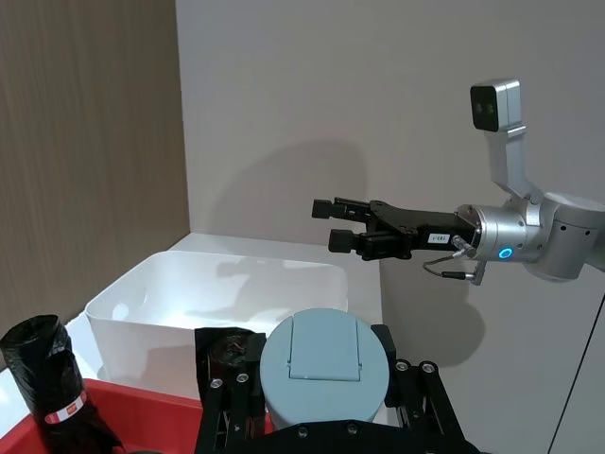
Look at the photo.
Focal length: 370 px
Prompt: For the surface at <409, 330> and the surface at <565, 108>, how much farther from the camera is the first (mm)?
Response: 177

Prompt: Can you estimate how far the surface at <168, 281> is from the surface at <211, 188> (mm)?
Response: 405

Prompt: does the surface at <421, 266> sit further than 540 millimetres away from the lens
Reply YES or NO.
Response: YES.

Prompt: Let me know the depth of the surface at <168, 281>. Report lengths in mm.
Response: 586

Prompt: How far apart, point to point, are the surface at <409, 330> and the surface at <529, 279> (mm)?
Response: 314

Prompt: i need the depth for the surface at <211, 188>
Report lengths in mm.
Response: 948

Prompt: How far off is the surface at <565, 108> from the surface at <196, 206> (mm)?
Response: 884

